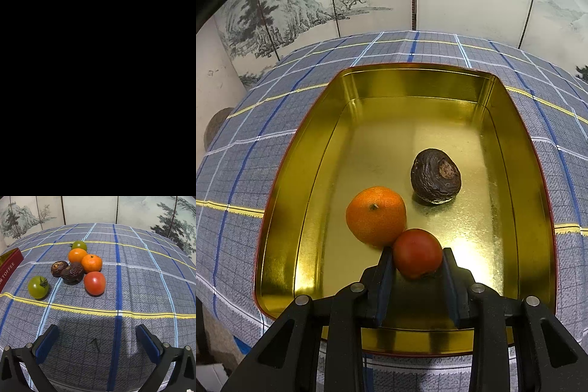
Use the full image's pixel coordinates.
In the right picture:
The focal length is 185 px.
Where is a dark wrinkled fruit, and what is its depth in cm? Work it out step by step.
Position in the image: (435, 176)
Edges: (425, 149), (444, 203)
Size in the image = √((444 - 425)² + (203 - 149)²) = 57 px
Physical size ≈ 4.0 cm
Depth = focal length × physical size / size in the image = 185 × 4.0 / 57 = 13.0 cm
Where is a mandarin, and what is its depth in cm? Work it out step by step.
Position in the image: (376, 214)
Edges: (357, 239), (397, 193)
Size in the image = √((397 - 357)² + (239 - 193)²) = 61 px
Physical size ≈ 3.9 cm
Depth = focal length × physical size / size in the image = 185 × 3.9 / 61 = 11.8 cm
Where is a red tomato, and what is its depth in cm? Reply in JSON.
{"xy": [417, 253], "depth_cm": 10.1}
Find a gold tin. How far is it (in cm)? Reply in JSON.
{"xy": [415, 81], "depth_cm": 17.7}
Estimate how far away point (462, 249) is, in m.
0.132
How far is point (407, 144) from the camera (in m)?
0.169
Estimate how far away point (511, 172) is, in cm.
14.8
